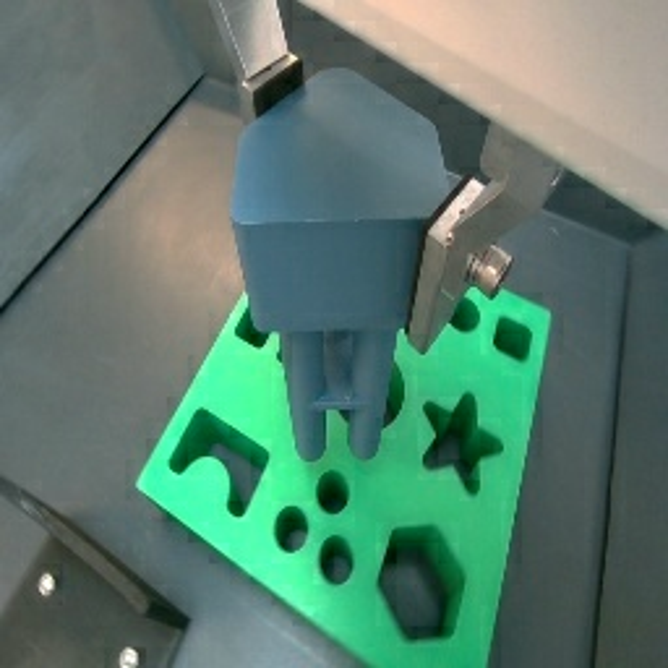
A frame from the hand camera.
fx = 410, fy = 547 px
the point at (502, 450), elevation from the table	4.6cm.
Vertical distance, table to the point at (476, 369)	4.9cm.
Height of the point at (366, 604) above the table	4.9cm.
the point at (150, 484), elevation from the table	4.9cm.
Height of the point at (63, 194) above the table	1.9cm.
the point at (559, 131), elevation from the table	26.6cm.
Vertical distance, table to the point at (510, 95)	26.7cm.
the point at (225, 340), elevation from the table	5.0cm.
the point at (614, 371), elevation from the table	0.0cm.
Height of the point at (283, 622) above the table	0.0cm.
